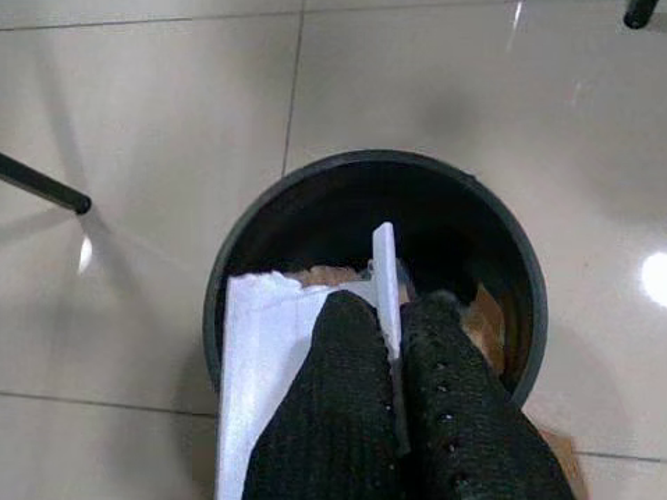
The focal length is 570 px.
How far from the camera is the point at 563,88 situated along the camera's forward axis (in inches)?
26.65

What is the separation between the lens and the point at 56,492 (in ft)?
2.226

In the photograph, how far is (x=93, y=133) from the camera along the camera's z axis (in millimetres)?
805

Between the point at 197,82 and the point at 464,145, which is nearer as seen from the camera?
the point at 464,145

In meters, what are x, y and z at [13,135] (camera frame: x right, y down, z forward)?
(-0.462, -0.164, 0.835)

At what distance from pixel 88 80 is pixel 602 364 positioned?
77.3 centimetres

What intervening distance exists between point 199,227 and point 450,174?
0.404 meters

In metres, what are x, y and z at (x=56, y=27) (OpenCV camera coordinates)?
(-0.413, -0.331, 0.867)

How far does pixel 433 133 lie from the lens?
2.293ft

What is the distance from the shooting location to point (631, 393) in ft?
1.885

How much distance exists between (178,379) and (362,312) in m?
0.638

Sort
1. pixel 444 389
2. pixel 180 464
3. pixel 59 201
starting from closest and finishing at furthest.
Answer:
pixel 444 389 < pixel 180 464 < pixel 59 201

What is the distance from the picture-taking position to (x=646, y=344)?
58.5 cm

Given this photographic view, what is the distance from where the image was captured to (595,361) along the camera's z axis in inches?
23.22

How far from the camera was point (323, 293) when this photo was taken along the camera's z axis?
109mm

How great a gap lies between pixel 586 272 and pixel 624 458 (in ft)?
0.649

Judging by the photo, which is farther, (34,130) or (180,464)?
(34,130)

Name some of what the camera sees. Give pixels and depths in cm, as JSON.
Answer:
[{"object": "flat silvery-white wrapper", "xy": [258, 365], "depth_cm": 9.9}]
